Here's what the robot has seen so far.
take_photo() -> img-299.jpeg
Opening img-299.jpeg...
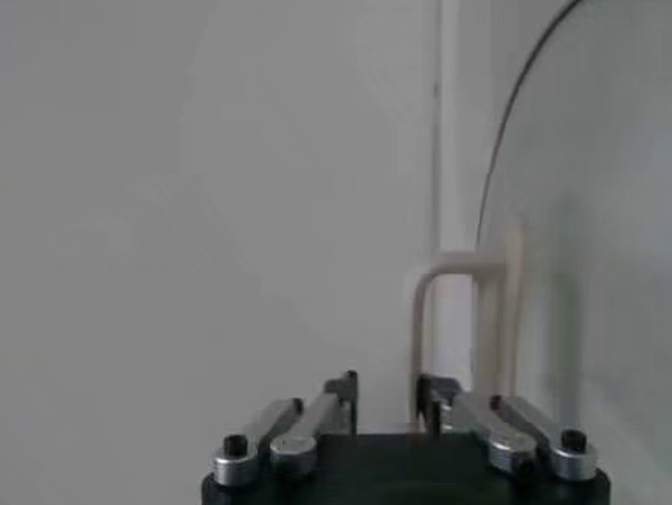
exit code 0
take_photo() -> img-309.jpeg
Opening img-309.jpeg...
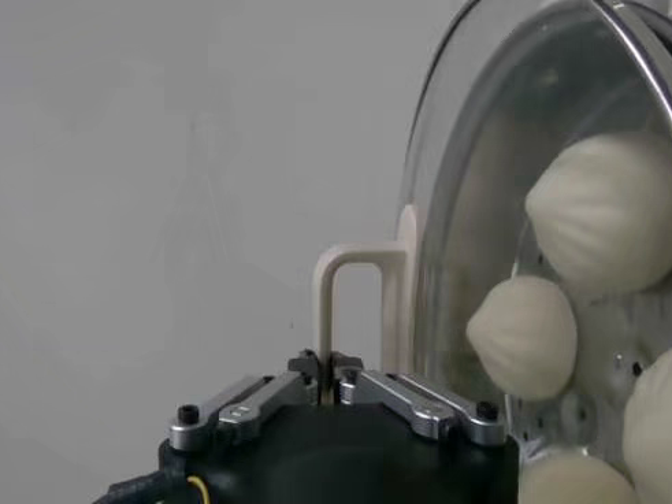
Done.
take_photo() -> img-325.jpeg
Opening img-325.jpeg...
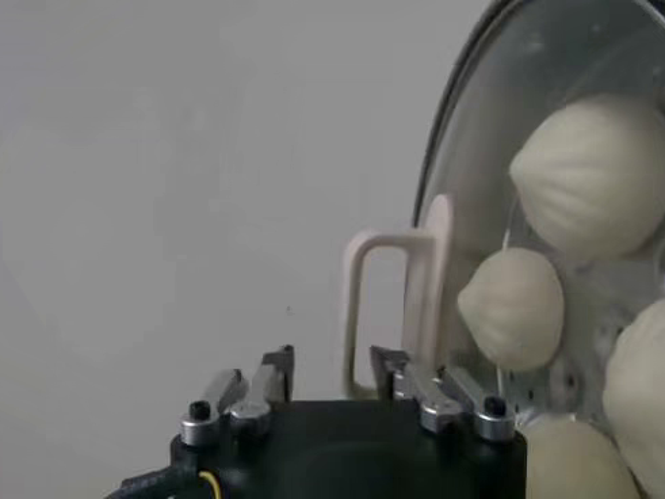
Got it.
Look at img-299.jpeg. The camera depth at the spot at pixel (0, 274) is 56.1 centimeters.
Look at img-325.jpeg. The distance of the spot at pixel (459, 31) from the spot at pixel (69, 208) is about 50.9 centimeters.
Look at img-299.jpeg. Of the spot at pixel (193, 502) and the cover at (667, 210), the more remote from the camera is the spot at pixel (193, 502).
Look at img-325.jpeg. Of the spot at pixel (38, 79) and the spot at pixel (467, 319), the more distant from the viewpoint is the spot at pixel (38, 79).
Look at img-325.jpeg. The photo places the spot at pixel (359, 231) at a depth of 53.5 centimeters.
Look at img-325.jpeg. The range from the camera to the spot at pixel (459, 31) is 52.7 centimeters.
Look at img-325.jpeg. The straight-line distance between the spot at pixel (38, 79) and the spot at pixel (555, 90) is 55.3 centimeters.
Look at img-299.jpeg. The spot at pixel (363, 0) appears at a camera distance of 51.1 centimeters.
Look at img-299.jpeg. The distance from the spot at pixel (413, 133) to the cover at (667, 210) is 39.7 centimeters.
